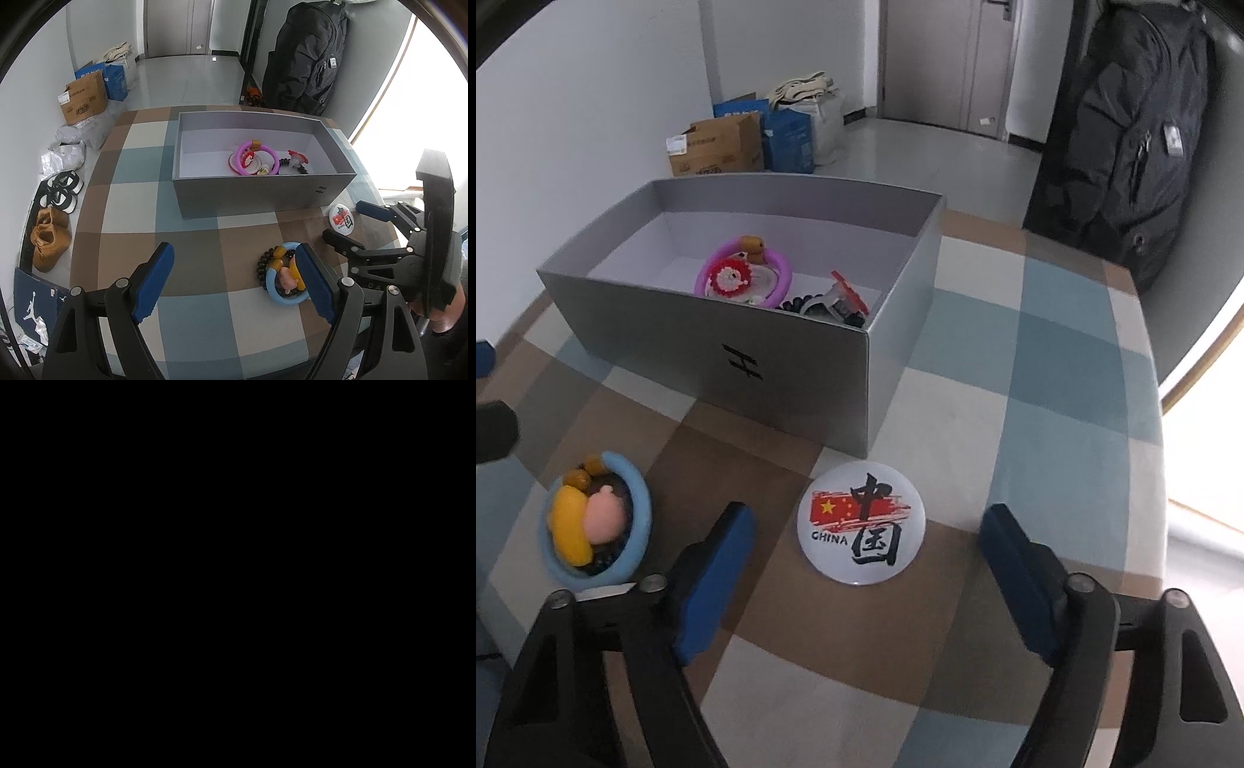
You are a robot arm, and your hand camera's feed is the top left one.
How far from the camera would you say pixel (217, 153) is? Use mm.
I'd estimate 227 mm.

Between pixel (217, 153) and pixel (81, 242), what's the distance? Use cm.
I'd say 20.0 cm.

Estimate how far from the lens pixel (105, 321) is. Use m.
Depth: 0.105 m.

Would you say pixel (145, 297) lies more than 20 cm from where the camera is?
No.

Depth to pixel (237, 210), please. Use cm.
Somewhere near 17.9 cm.

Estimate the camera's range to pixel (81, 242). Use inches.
About 5.4 in from the camera.

